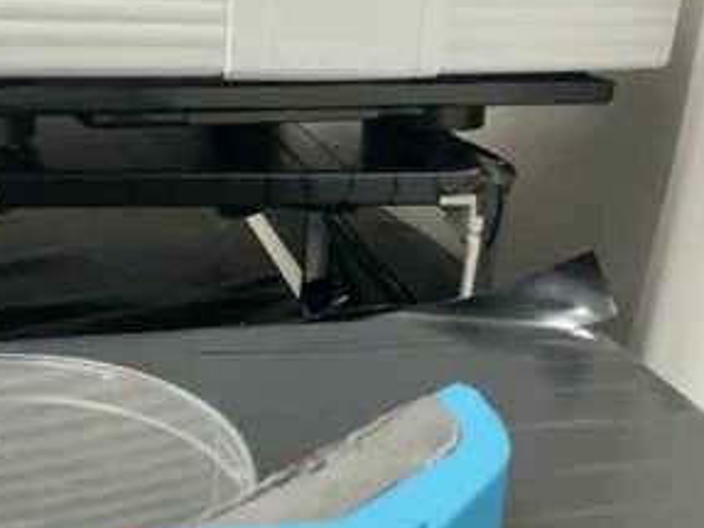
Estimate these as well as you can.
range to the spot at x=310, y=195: 0.44 m
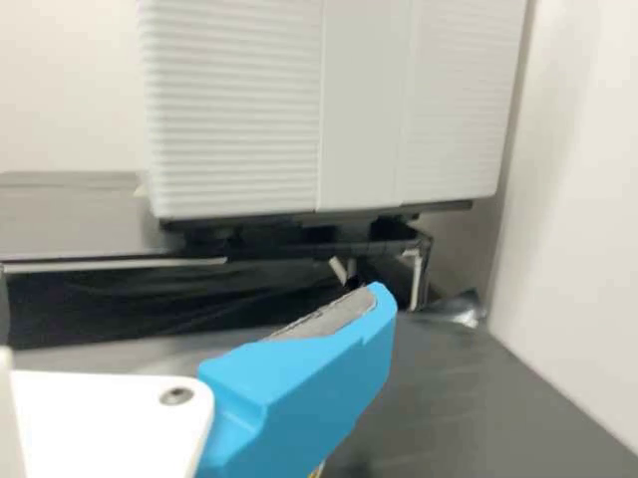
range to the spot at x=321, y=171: 0.38 m
